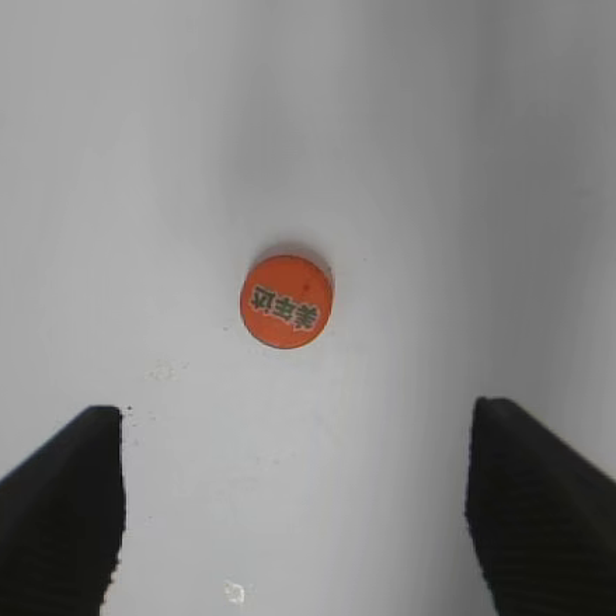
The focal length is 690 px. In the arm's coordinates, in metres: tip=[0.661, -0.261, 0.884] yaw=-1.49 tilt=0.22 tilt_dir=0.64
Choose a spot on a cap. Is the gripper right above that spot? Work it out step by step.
Cap: at (289, 298)
Spot straight below the gripper: (328, 320)
Error right in the image ≈ -0.011 m
Error up in the image ≈ 0.008 m
Image right, in the arm's axes = (cos(yaw), sin(yaw)) = (cos(-1.49), sin(-1.49)) = (0.081, -0.997)
Image up, in the arm's axes = (-sin(yaw), cos(yaw)) = (0.997, 0.081)
Move = error right × image right + error up × image up = -0.011 × (0.081, -0.997) + 0.008 × (0.997, 0.081) = (0.007, 0.012) m
Target = tip + move = (0.661, -0.261) + (0.007, 0.012) = (0.668, -0.249) m
Length of the move = √(0.007² + 0.012²) = 0.014 m
Lined up (within 0.02 m)? 0.014 < 0.02, so yes
